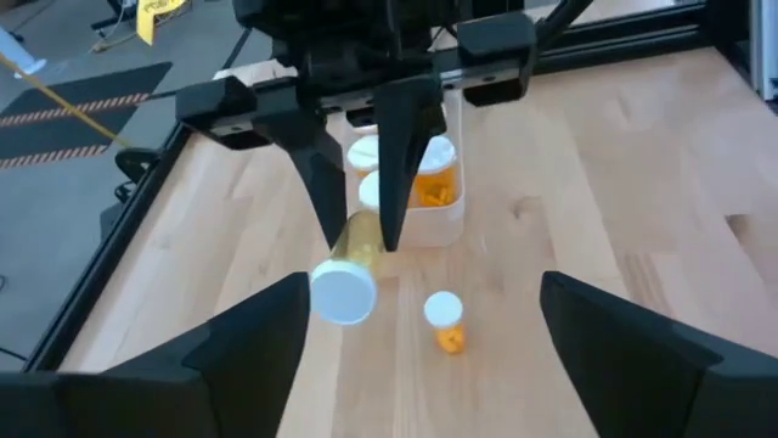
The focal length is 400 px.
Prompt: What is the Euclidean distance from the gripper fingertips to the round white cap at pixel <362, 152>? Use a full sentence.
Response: The separation between the fingertips and the round white cap at pixel <362, 152> measures 28.8 cm.

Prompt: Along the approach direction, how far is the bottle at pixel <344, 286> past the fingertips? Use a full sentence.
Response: Along the gripper's pointing direction, the bottle at pixel <344, 286> lies ahead of the fingertips by 3.4 cm.

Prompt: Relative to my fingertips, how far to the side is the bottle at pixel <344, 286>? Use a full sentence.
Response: Compared with the fingertips, the bottle at pixel <344, 286> sits off to the side by 2.8 cm to the left.

